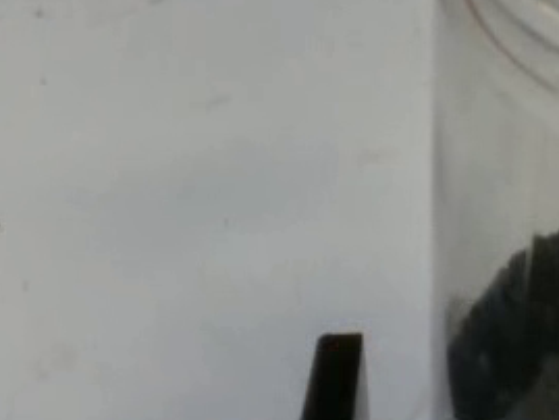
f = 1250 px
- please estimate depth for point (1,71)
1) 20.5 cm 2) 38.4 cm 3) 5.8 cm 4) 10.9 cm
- 2) 38.4 cm
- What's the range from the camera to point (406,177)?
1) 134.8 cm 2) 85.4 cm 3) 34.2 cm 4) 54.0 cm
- 3) 34.2 cm
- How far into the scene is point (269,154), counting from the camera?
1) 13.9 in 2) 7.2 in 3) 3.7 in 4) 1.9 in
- 1) 13.9 in
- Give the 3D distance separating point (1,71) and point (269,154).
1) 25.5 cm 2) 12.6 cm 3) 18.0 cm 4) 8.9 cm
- 4) 8.9 cm
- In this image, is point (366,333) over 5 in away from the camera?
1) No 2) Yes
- 2) Yes
